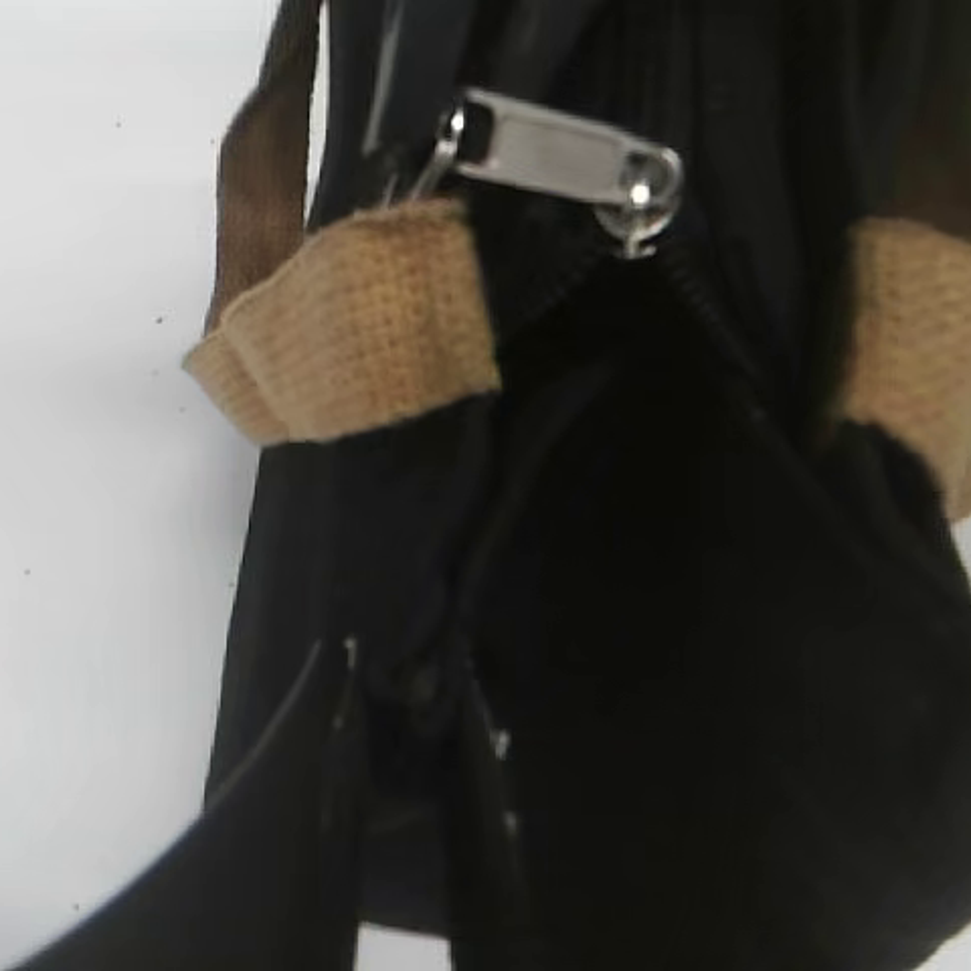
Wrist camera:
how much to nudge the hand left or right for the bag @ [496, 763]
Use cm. Right 0.8 centimetres.
